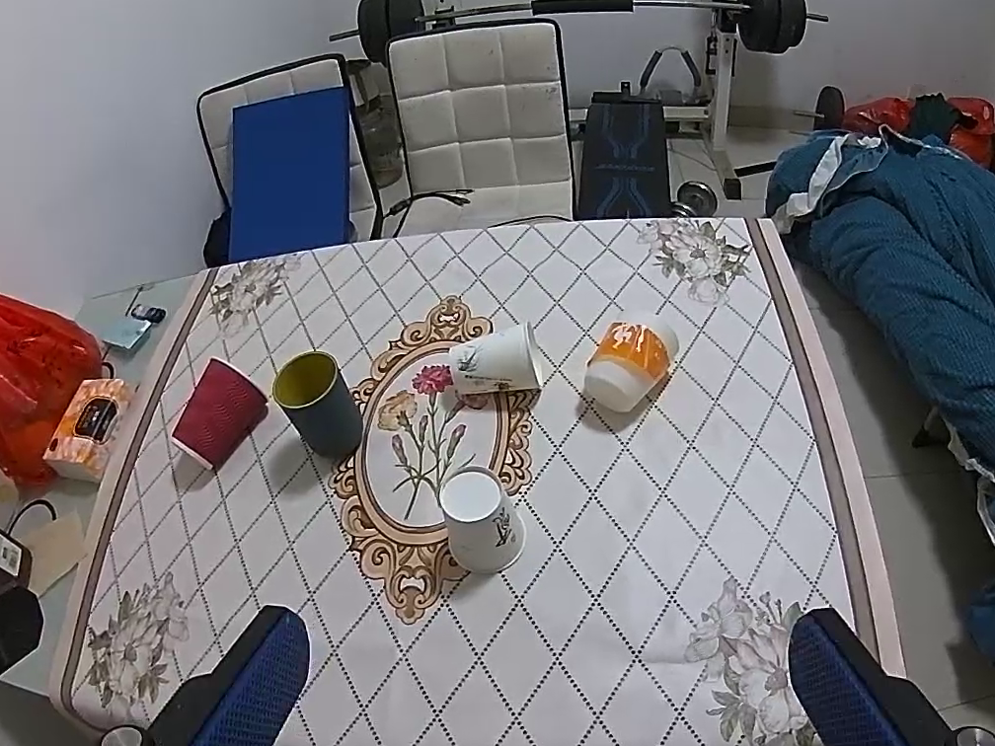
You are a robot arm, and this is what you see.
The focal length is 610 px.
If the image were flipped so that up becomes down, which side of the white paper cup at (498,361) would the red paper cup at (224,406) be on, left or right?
left
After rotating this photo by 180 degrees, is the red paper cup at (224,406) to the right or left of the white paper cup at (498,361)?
right
